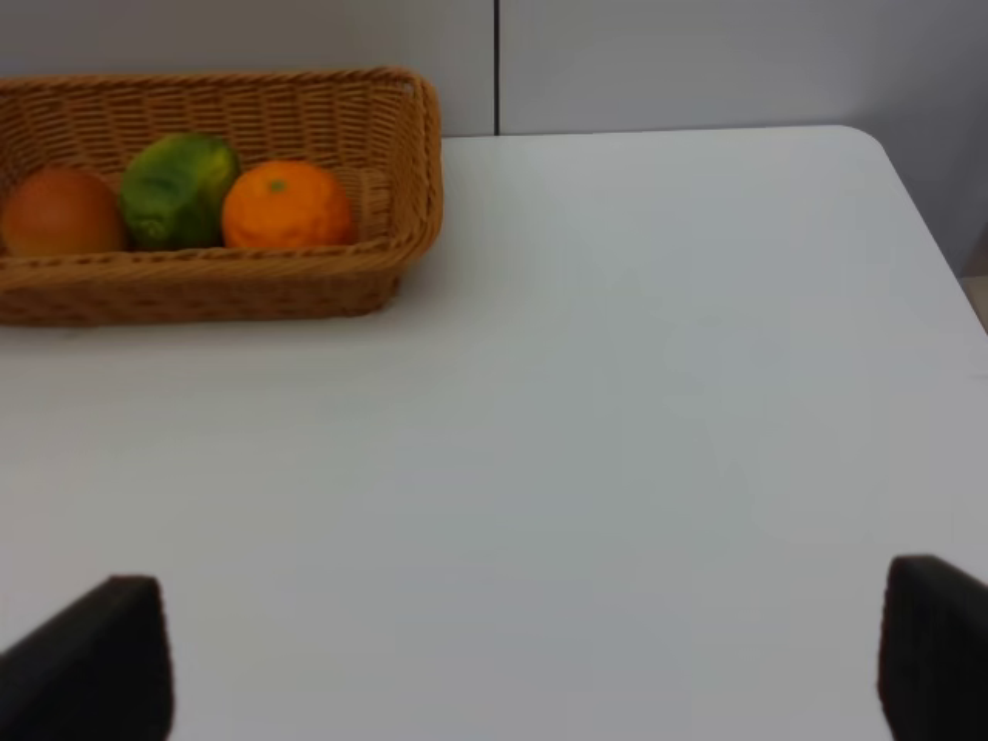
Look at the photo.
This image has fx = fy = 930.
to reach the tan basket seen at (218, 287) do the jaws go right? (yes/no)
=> no
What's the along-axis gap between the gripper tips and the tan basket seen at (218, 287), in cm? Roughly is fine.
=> roughly 38 cm
